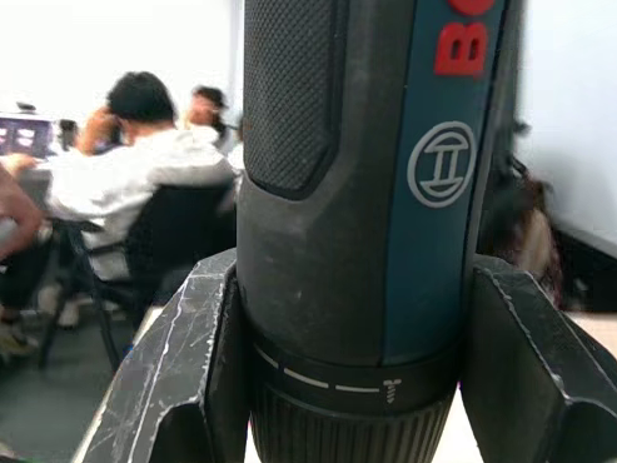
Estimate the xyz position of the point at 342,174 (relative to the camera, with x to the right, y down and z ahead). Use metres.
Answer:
(0.004, -0.007, 0.060)

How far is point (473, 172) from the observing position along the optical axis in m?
0.065

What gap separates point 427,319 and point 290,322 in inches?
0.77

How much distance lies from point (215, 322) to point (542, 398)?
0.043 metres

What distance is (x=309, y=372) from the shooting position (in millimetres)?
72

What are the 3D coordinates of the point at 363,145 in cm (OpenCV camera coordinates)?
(0.7, -1.0, 5.9)

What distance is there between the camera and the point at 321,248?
0.210 feet

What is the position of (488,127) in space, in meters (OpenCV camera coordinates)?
(0.024, -0.014, 0.065)

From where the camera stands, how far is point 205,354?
0.063m

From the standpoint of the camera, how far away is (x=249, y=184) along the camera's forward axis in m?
0.069

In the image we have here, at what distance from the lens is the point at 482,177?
6.8 centimetres

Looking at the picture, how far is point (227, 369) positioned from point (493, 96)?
0.166 feet

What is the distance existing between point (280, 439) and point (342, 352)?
0.93 inches

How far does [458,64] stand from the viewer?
0.059 meters

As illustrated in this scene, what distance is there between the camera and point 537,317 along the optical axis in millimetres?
68

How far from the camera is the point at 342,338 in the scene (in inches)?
2.71

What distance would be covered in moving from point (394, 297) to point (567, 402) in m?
0.023

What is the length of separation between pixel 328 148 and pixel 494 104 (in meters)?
0.024
